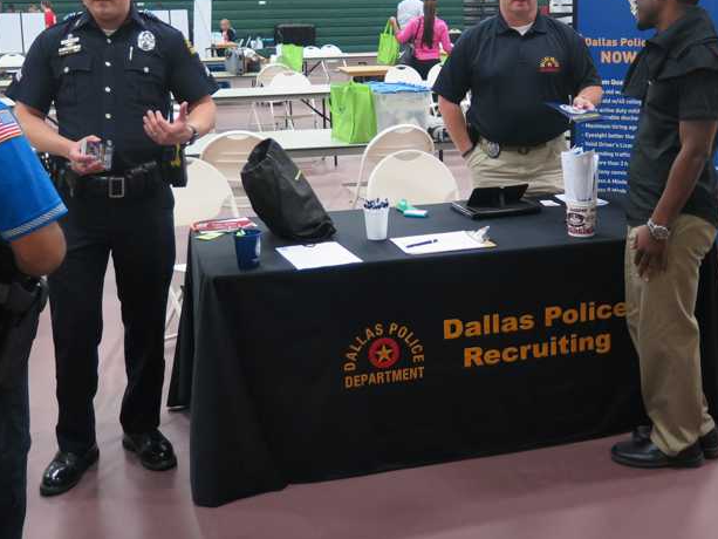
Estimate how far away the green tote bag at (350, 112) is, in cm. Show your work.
Edges: (353, 81), (353, 144)
Real span ~ 38.7 cm
Apparent span = 144 - 81 = 63 px
Focal length ~ 870 px
Depth = focal length * real span / apparent span = 870 * 38.7 / 63 = 534.4 cm
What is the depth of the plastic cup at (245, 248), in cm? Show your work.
Edges: (247, 226), (247, 270)
Real span ~ 12.9 cm
Apparent span = 270 - 226 = 44 px
Depth = focal length * real span / apparent span = 870 * 12.9 / 44 = 255.1 cm
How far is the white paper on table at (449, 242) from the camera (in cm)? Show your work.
Edges: (398, 248), (489, 237)
Real span ~ 30.1 cm
Apparent span = sqrt((489 - 398)**2 + (248 - 237)**2) = 92 px
Depth = focal length * real span / apparent span = 870 * 30.1 / 92 = 284.6 cm
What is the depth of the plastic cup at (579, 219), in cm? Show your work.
Edges: (581, 201), (581, 238)
Real span ~ 12.1 cm
Apparent span = 238 - 201 = 37 px
Depth = focal length * real span / apparent span = 870 * 12.1 / 37 = 284.5 cm
